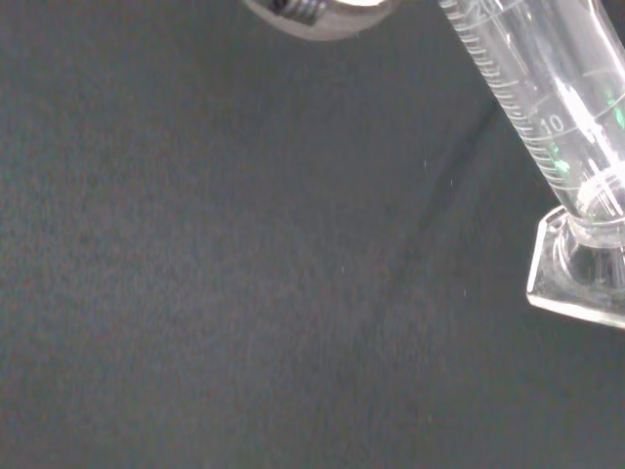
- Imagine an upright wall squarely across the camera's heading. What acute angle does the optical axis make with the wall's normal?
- Around 73 deg.
